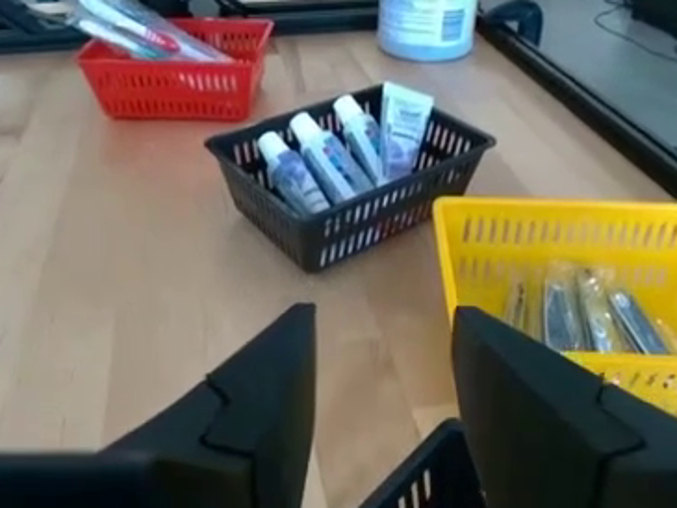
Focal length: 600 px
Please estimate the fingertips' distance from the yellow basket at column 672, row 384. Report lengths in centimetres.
Approximately 19.1 centimetres
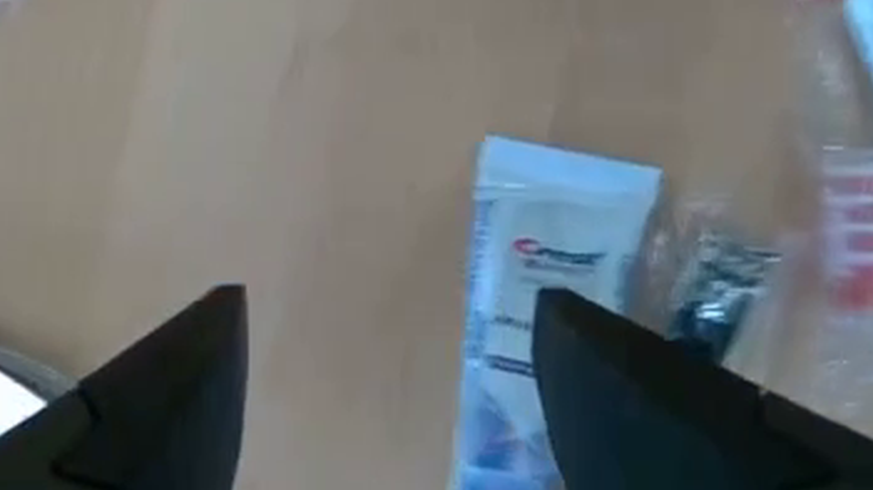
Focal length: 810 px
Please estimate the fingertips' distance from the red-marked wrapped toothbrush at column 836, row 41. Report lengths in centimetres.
Approximately 12.3 centimetres
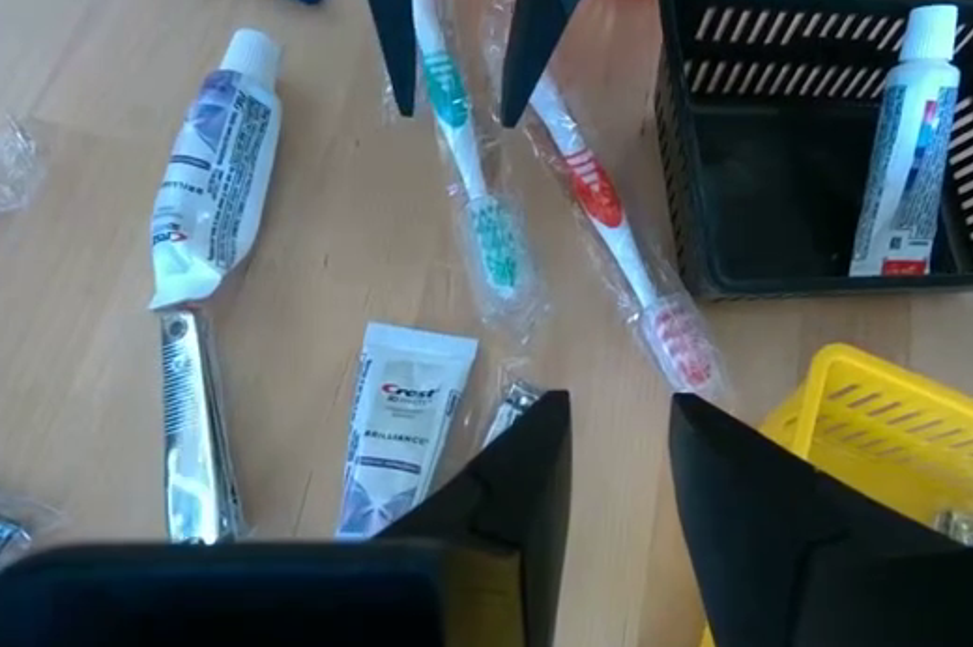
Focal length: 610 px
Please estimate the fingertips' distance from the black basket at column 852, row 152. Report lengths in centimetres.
Approximately 20.7 centimetres
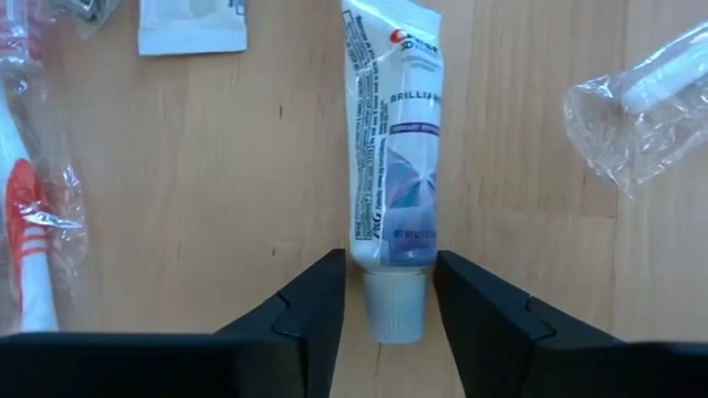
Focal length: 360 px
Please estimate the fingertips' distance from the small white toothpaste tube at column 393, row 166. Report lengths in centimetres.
Approximately 3.9 centimetres
